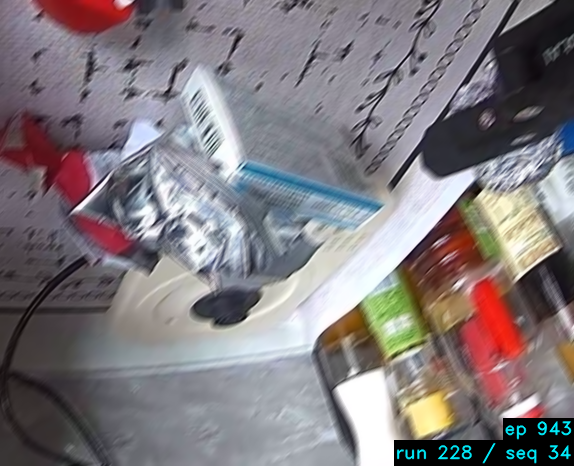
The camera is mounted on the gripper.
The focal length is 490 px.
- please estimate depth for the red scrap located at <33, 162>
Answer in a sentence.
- The distance between the camera and the red scrap located at <33, 162> comes out to 222 mm.
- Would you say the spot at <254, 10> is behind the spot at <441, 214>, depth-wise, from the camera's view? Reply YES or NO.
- NO
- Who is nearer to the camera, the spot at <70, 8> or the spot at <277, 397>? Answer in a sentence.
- Of the spot at <277, 397> and the spot at <70, 8>, the one nearer the lens is the spot at <70, 8>.
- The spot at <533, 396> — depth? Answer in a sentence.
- The camera sees the spot at <533, 396> at a depth of 348 mm.
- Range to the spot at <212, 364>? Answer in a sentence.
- From where the picture was taken, the spot at <212, 364> is about 466 mm away.
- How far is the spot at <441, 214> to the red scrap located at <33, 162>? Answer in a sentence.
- The distance of the spot at <441, 214> from the red scrap located at <33, 162> is about 287 mm.
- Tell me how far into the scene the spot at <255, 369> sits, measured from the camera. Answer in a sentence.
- The scene depth at the spot at <255, 369> is 485 mm.
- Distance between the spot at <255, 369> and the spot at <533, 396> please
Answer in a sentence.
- A straight line from the spot at <255, 369> to the spot at <533, 396> would be 267 mm long.
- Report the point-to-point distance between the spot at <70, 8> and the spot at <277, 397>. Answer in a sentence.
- The segment joining the spot at <70, 8> and the spot at <277, 397> has a length of 420 mm.
